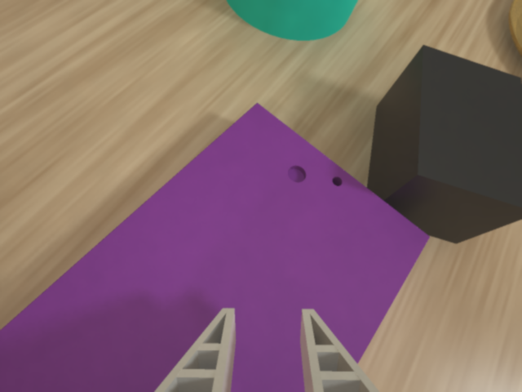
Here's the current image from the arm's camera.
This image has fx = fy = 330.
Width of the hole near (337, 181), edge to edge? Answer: 0.2 in
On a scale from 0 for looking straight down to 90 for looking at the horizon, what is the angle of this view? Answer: 25 degrees
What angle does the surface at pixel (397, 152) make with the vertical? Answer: 0 degrees
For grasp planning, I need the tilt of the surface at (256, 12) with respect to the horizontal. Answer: 88 degrees
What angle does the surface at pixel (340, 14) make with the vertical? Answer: 3 degrees
